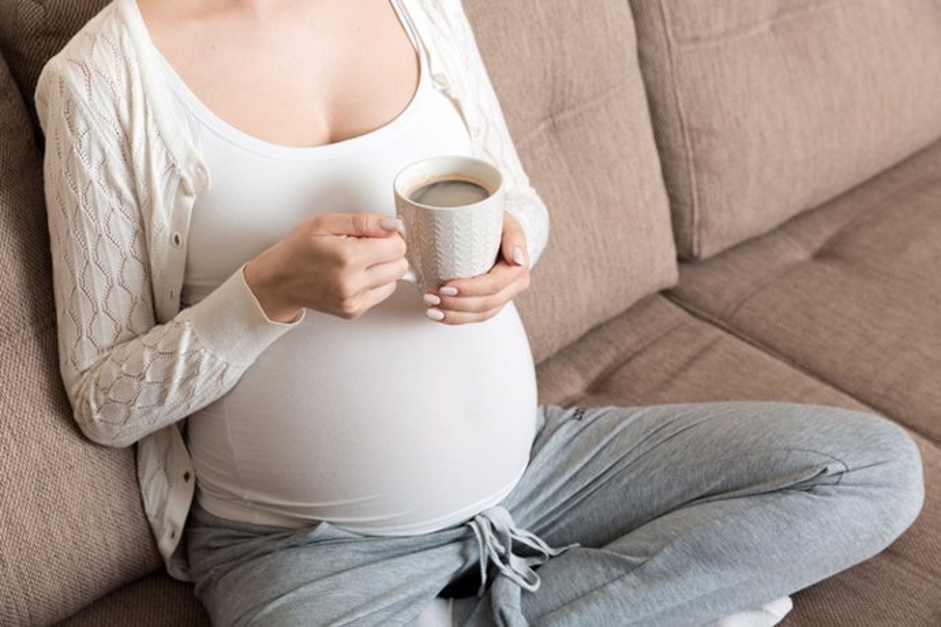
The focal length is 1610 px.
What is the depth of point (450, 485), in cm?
147.9
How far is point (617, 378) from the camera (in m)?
1.847
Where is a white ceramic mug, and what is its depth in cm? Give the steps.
Location: (450, 218)
Edge pixels: (443, 282), (453, 157)
Size in the image = √((453 - 443)² + (282 - 157)²) = 125 px
Physical size ≈ 10.5 cm
Distance from the camera = focal length · physical size / size in the image = 1610 · 10.5 / 125 = 135.2 cm
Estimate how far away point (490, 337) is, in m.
1.497
